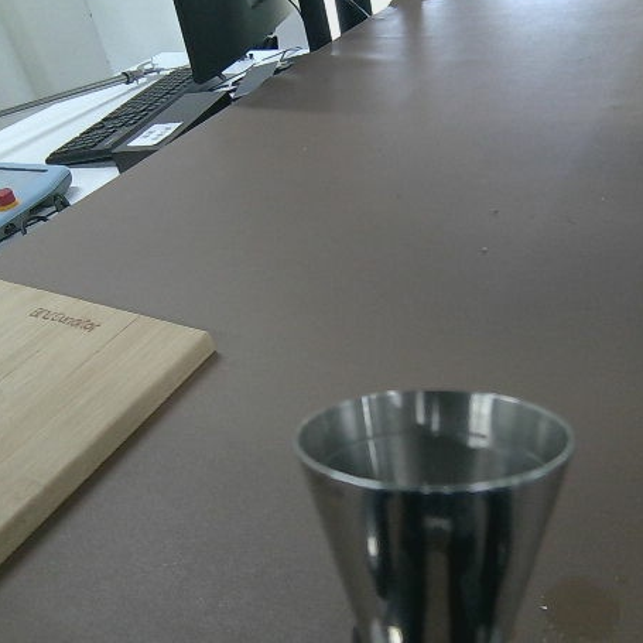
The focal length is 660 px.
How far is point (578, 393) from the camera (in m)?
0.367
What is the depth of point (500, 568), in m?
0.104
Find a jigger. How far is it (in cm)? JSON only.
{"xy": [406, 465], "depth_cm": 13.3}
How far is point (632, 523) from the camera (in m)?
0.298
